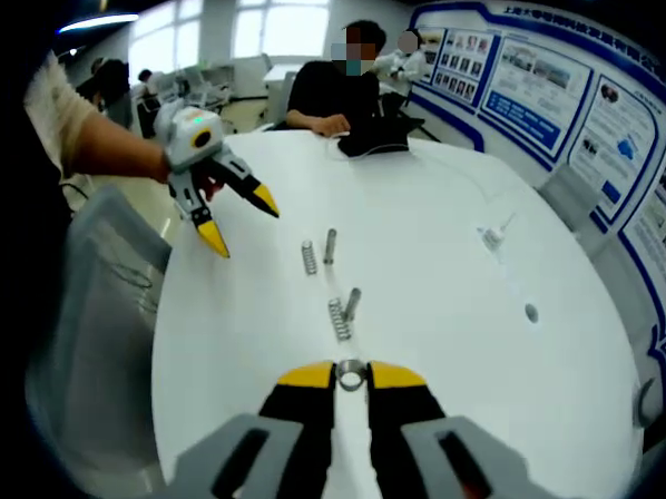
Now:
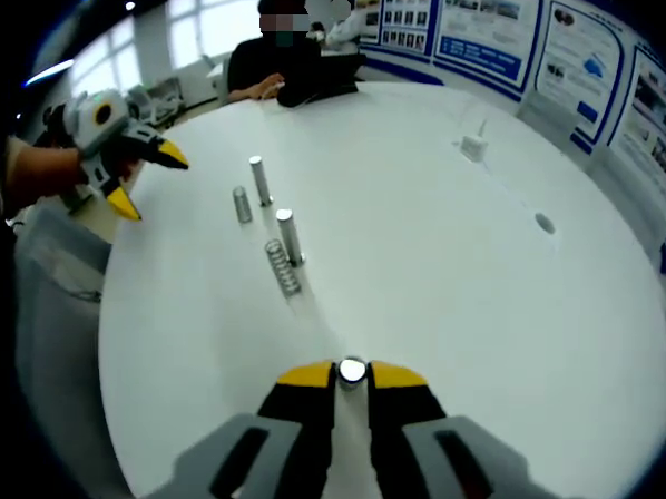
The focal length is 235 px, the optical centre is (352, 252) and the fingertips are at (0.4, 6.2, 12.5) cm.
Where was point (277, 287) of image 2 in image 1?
[332, 332]
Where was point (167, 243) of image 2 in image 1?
[237, 269]
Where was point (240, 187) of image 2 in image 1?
[308, 240]
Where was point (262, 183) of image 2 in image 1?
[331, 246]
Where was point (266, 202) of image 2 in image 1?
[329, 260]
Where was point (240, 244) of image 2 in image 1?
[305, 291]
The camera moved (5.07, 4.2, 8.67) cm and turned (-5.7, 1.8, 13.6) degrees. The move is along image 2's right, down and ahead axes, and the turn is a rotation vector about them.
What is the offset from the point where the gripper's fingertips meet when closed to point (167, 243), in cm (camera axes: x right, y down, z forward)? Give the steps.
Same point in image 1: (237, 269)
Lens distortion: too large to triangulate
Estimated depth ≈ 20.9 cm
Right of the camera ≈ -21.3 cm
Down from the camera ≈ -1.1 cm
From the fingertips = (right, down, depth) - fingertips = (-21.3, -1.1, 20.9) - (0.4, 6.2, 12.5) = (-21.7, -7.3, 8.4) cm
Is that point where the fingertips would close? no
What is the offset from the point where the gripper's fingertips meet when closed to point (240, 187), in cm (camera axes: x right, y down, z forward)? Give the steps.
Same point in image 1: (308, 240)
Lens distortion: too large to triangulate
Estimated depth ≈ 24.6 cm
Right of the camera ≈ -13.2 cm
Down from the camera ≈ -7.7 cm
From the fingertips = (right, down, depth) - fingertips = (-13.2, -7.7, 24.6) - (0.4, 6.2, 12.5) = (-13.6, -13.9, 12.1) cm
Is that point where the fingertips would close? no
